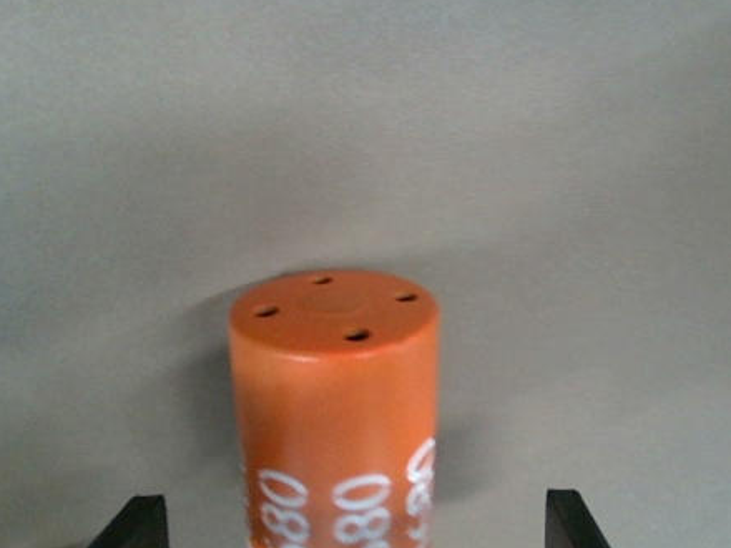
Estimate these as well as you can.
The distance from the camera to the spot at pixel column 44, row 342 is 0.15 meters.
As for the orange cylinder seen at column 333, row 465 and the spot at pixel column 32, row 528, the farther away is the spot at pixel column 32, row 528.
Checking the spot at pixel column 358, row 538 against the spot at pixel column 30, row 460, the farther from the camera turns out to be the spot at pixel column 30, row 460.
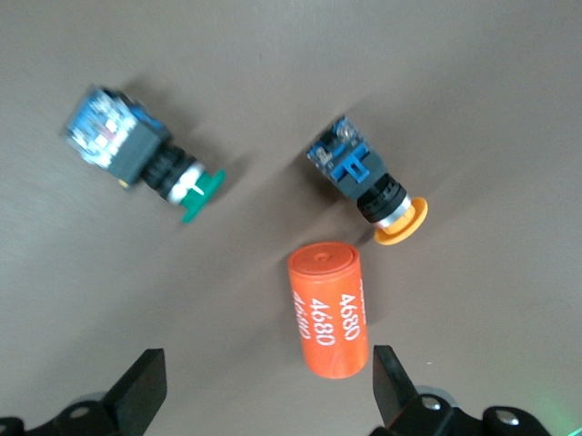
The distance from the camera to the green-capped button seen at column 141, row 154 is 0.18 meters.
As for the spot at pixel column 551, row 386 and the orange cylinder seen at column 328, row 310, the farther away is the spot at pixel column 551, row 386.
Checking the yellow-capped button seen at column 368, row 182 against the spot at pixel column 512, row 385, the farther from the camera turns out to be the spot at pixel column 512, row 385.
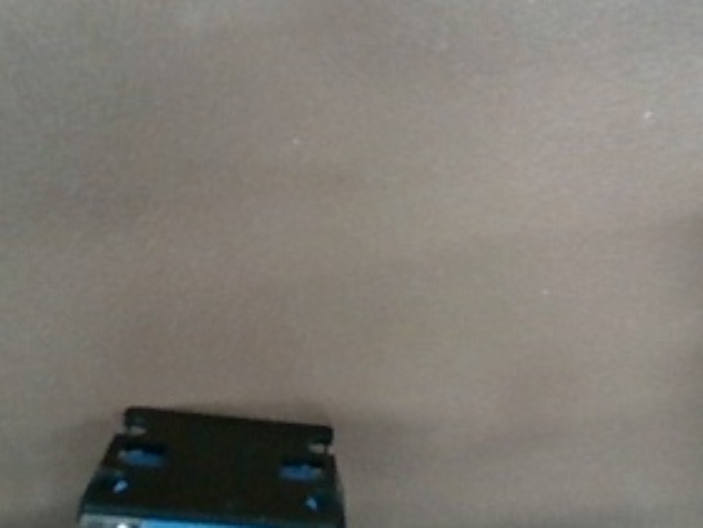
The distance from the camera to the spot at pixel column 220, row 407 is 0.15 meters.
